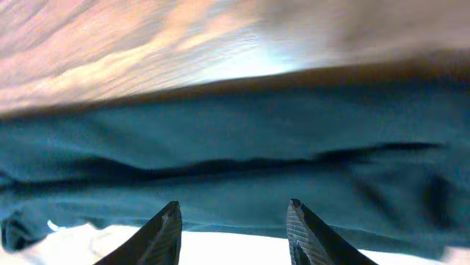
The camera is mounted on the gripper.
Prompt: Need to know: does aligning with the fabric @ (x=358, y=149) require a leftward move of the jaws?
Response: no

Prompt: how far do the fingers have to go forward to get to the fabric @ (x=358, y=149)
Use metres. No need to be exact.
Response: 0.06 metres from the fingertips.

